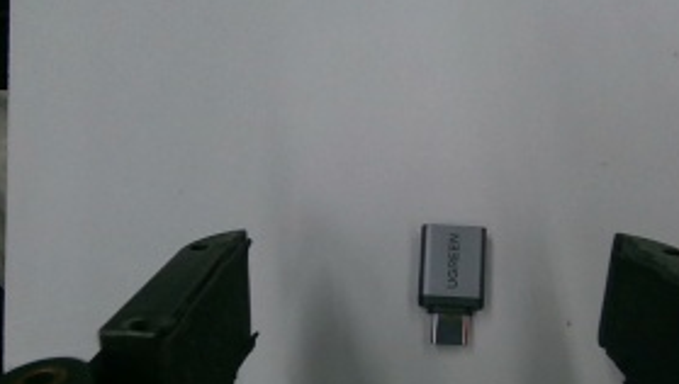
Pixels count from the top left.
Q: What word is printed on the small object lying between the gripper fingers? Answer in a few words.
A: The word UGREEN
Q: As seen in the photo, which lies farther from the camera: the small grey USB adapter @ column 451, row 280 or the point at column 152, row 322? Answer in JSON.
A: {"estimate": "small grey USB adapter @ column 451, row 280"}
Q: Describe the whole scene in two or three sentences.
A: A small USB adapter with a metal connector at one end lies on a plain, pale surface. The two fingers of a gripper reach in from the lower left and right, one on each side of it. The rest of the surface is almost empty, with a few soft shadows.
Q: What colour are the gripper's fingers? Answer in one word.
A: Black
